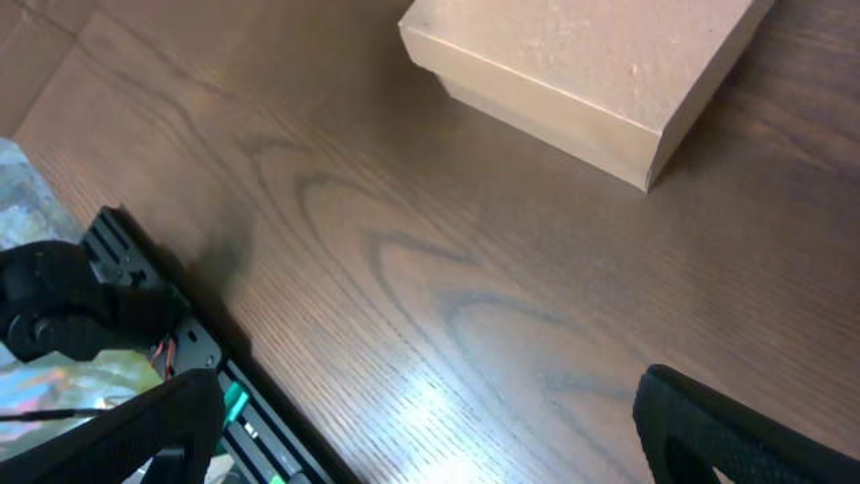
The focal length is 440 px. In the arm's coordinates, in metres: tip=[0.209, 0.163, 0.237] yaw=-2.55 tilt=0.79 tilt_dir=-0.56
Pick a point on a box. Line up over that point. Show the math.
Box: at (598, 73)
Where the gripper would land: (556, 375)
Error right in the picture ≈ 0.047 m
Error up in the picture ≈ 0.166 m
Picture right, in the arm's axes = (cos(yaw), sin(yaw)) = (cos(-2.55), sin(-2.55)) = (-0.830, -0.558)
Picture up, in the arm's axes = (-sin(yaw), cos(yaw)) = (0.558, -0.830)
Move = error right × picture right + error up × picture up = 0.047 × (-0.830, -0.558) + 0.166 × (0.558, -0.830) = (0.054, -0.164) m
Target = tip + move = (0.209, 0.163) + (0.054, -0.164) = (0.263, -0.001) m
Distance to move = √(0.054² + (-0.164)²) = 0.173 m
Lined up already (within 0.02 m)? 0.173 ≥ 0.02, so no
